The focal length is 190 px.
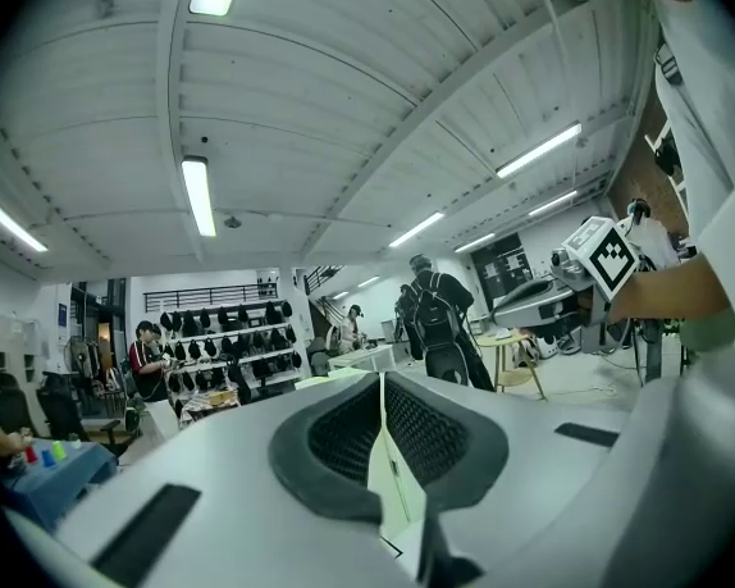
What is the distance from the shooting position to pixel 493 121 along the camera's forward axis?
1455mm

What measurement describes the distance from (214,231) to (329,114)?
175.1cm

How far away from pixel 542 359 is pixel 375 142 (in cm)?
359.9

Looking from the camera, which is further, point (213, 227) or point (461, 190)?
point (461, 190)

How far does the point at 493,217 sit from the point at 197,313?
6.63 metres

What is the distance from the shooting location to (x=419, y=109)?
128.6 centimetres

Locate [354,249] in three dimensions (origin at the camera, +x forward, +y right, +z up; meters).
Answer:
(4.602, -0.331, 1.087)

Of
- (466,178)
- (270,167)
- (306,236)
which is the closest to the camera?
(270,167)

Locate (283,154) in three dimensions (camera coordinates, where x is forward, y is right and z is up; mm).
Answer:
(1554, -841, 1354)

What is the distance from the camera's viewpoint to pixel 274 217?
6.844ft

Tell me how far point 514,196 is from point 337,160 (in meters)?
4.09

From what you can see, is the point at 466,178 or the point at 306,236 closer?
the point at 466,178

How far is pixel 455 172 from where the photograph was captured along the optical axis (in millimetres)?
2390

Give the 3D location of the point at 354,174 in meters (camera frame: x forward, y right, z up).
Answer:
(2.105, -0.175, 1.445)

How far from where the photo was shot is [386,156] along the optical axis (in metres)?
1.72

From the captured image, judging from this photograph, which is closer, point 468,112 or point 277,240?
point 468,112

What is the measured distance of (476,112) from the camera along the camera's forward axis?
1.35m

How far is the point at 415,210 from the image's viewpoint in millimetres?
3361

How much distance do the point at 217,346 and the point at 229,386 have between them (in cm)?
58.6

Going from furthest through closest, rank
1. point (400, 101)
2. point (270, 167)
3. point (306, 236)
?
point (306, 236) → point (270, 167) → point (400, 101)

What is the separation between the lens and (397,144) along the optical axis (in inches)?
62.02

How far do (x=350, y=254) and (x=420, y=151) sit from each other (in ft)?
10.10

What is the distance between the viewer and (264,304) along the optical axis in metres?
2.92
